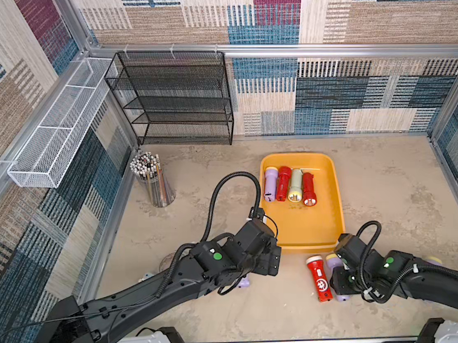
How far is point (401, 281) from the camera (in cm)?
57.9
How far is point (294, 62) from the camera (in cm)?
101.7
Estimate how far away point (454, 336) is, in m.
0.604
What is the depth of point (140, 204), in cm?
104.7
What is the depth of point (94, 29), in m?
0.911
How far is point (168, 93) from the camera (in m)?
1.104
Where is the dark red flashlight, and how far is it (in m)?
(284, 172), 1.067 m
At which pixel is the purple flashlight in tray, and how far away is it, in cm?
(271, 193), 101.6 cm
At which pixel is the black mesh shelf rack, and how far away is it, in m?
(170, 98), 1.114 m
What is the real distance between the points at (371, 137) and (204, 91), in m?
0.654
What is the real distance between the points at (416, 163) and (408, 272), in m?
0.661
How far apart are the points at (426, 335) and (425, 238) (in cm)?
34.9
